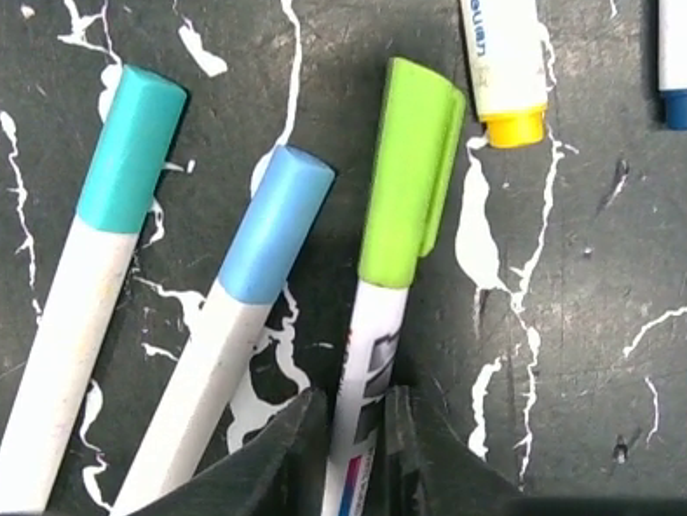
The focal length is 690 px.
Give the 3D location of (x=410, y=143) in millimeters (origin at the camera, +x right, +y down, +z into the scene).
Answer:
(12, -21, 126)

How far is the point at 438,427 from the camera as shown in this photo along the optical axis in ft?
0.365

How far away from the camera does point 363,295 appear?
136 mm

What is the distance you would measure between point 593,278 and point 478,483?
6.8 cm

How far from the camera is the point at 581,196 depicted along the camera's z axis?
136 millimetres

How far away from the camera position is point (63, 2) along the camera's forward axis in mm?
137

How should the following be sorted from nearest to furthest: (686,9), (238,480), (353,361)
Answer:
1. (238,480)
2. (686,9)
3. (353,361)

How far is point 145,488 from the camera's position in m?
0.151

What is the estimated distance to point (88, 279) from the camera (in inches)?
5.51

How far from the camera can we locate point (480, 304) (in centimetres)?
14.3

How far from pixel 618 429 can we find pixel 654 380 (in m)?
0.014

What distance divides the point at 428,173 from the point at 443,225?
0.050 ft

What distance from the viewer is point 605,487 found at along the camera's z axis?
150 millimetres

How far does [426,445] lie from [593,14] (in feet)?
0.280

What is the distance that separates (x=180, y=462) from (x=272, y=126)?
2.94 inches

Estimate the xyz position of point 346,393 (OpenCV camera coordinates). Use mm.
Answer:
(1, 28, 141)

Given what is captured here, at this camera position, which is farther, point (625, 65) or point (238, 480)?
point (625, 65)

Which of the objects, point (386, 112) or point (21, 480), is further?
point (21, 480)

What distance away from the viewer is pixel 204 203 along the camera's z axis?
14.3 cm

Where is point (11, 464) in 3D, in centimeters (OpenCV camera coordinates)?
(-7.3, 4.6, 15.2)

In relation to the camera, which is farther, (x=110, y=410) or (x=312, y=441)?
(x=110, y=410)

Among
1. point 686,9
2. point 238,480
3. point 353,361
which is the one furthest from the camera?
point 353,361

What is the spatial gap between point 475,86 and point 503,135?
0.010m
